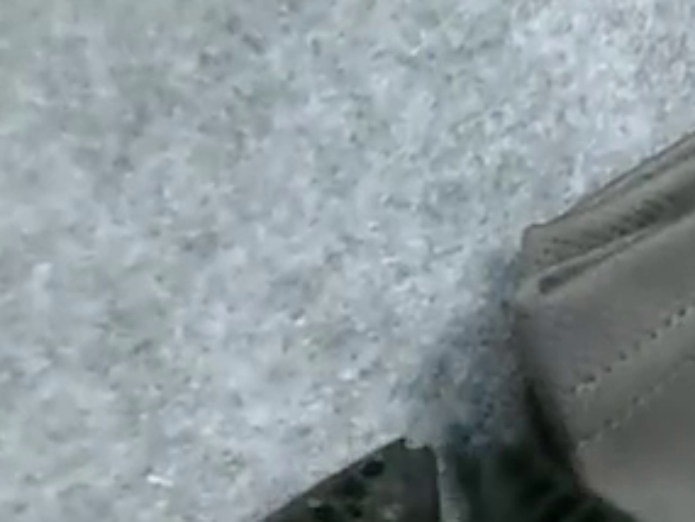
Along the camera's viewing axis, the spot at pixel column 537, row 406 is 13.6 cm out.
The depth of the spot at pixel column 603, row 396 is 12.7 cm.
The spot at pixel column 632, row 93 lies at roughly 14.4 cm from the camera.
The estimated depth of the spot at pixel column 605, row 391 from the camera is 12.7 cm.
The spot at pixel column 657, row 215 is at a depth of 13.5 cm.
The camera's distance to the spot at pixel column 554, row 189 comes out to 14.2 cm.
